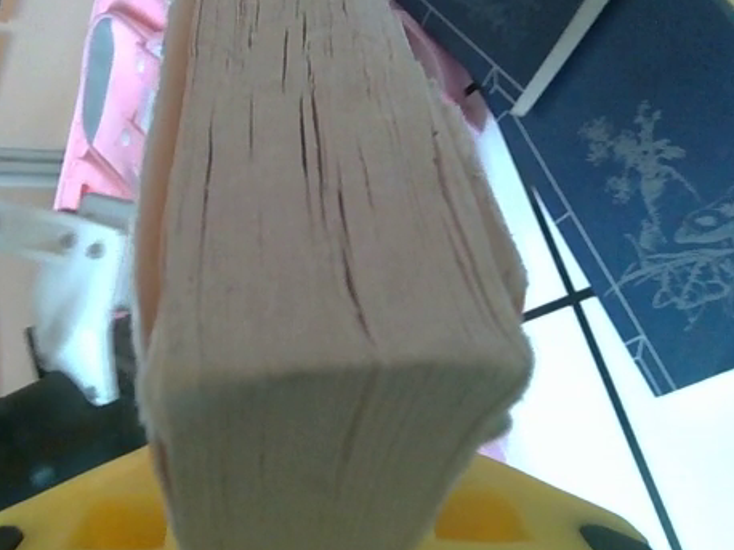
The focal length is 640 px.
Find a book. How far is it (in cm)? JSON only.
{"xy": [316, 154], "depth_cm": 5.9}
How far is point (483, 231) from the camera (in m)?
0.06
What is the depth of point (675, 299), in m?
0.20
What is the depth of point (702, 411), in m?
0.20
